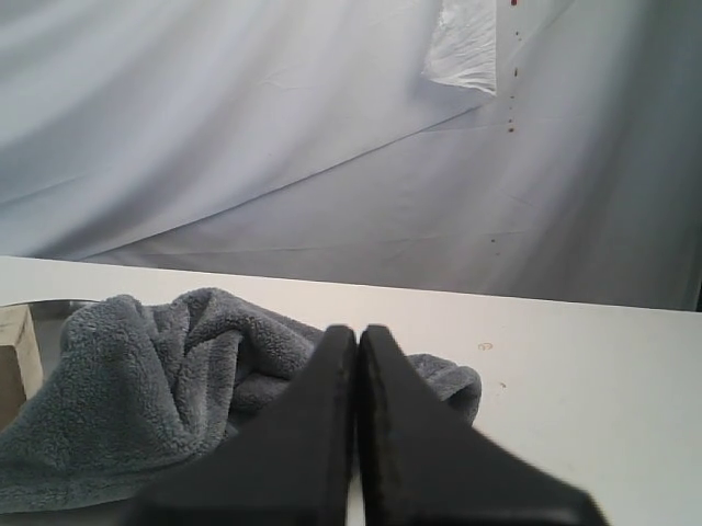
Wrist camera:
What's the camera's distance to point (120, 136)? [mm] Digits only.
1263
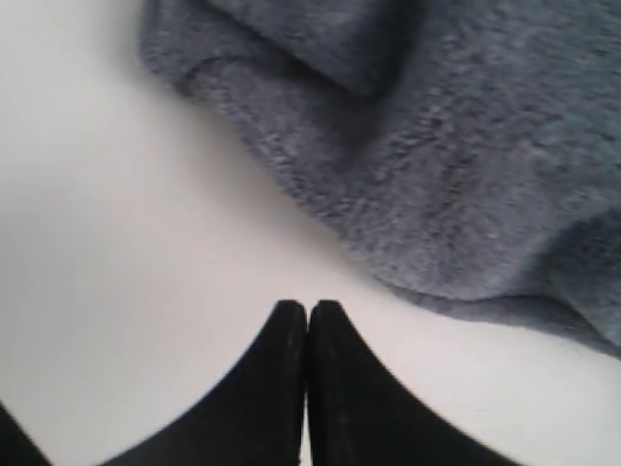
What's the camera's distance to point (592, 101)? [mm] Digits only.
134
